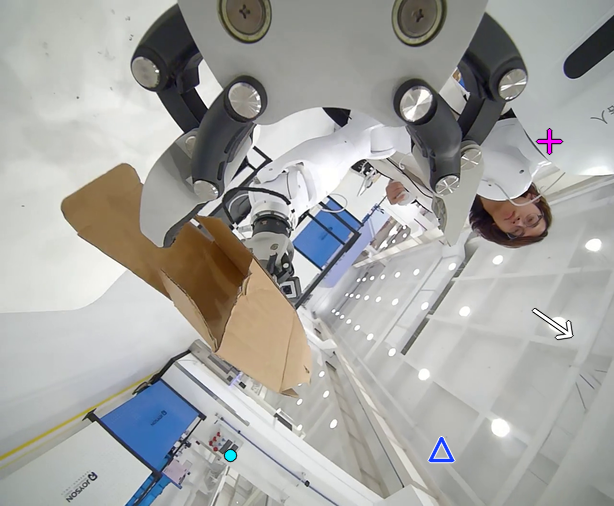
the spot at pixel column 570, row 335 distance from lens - 2.76 m
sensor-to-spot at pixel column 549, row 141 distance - 0.27 m
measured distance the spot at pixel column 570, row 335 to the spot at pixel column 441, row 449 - 2.30 m
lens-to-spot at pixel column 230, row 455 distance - 3.22 m
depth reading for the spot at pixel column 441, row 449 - 3.12 m
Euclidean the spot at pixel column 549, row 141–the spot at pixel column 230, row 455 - 4.73 m
